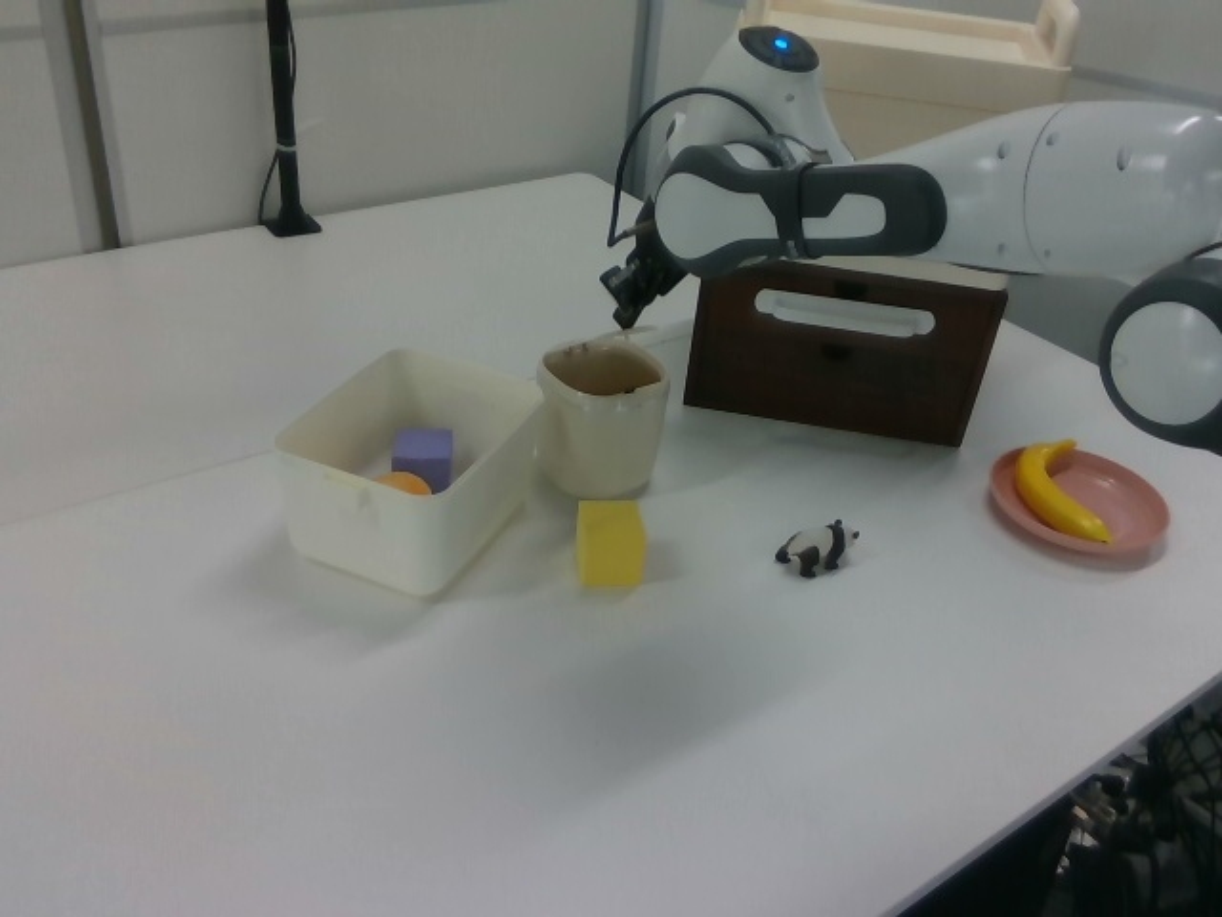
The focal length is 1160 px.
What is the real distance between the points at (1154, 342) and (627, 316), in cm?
64.3
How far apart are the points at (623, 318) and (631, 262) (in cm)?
9.3
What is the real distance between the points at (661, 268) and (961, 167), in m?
0.410
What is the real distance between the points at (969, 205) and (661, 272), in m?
0.411
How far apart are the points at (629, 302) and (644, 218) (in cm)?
9.9
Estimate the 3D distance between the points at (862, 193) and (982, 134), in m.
0.083
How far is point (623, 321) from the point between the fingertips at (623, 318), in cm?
1.5
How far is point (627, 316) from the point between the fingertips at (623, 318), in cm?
2.0
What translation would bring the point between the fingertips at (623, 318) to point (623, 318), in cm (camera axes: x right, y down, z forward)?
0.0, 0.3, -2.2
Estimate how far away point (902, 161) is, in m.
0.770
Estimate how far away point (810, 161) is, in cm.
91.6
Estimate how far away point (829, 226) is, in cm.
80.6
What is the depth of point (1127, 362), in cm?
63.6
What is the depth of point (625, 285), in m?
1.121
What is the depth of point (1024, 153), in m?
0.727
